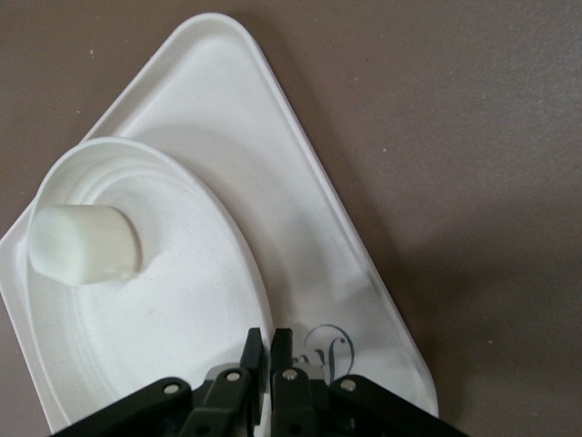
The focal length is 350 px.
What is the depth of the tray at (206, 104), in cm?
16.6
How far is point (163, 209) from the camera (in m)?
0.196
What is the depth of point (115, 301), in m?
0.227
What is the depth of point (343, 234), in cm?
15.1
